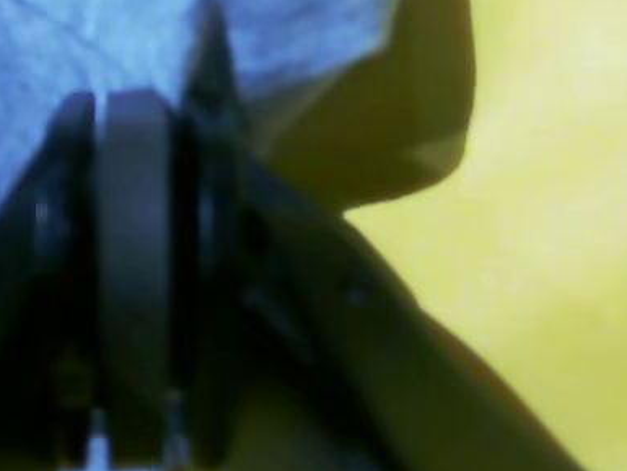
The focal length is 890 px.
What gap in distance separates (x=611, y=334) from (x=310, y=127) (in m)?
0.054

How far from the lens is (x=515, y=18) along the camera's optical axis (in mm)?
143

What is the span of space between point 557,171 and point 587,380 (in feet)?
0.096

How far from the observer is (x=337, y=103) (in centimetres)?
14.7

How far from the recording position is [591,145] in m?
0.133

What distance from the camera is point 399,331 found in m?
0.081

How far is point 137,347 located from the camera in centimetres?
9.0

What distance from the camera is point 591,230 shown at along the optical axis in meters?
0.130

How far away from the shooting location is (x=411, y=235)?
137 mm

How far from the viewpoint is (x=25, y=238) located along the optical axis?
0.086 metres

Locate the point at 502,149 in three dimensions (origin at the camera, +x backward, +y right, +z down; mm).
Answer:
(-137, 27, -13)

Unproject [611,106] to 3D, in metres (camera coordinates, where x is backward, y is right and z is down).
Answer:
(-0.134, 0.041, -0.018)

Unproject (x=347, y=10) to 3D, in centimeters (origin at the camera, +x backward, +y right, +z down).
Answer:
(-11.2, 0.4, -2.8)

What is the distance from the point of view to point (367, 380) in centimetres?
7.4
